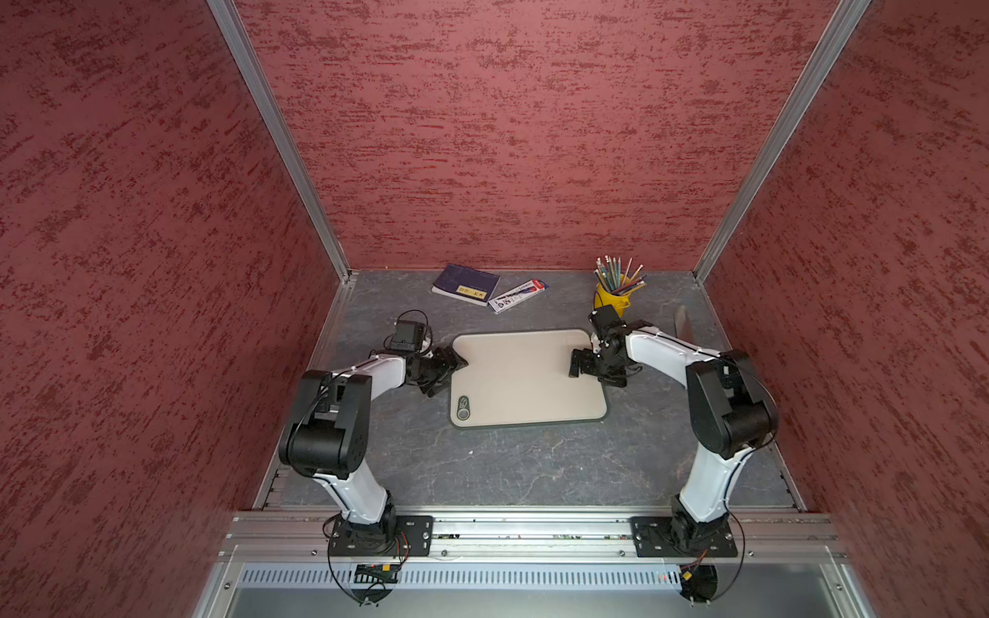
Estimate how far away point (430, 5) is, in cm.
71.4
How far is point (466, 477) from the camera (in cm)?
82.8
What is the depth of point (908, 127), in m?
0.628
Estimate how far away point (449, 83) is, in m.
0.819
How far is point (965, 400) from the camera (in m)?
0.550
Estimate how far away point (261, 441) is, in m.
0.852
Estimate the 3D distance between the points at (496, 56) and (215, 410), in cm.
90.5
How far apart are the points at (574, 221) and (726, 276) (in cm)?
50.2
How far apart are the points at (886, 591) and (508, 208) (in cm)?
111.7
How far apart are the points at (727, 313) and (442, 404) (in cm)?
89.1
